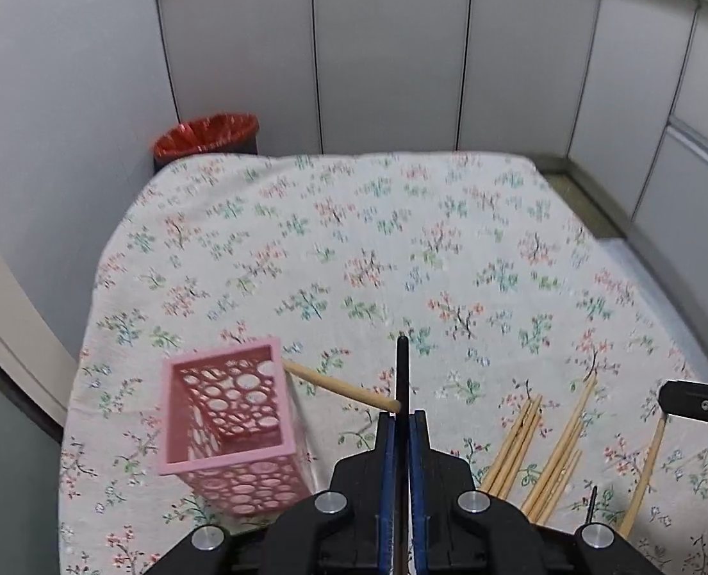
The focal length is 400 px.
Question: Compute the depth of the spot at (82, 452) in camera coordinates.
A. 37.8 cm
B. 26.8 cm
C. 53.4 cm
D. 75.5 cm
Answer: B

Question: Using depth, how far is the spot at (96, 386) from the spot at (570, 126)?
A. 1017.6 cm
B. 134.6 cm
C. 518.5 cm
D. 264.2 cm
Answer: B

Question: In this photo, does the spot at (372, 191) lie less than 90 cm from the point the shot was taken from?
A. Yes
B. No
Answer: A

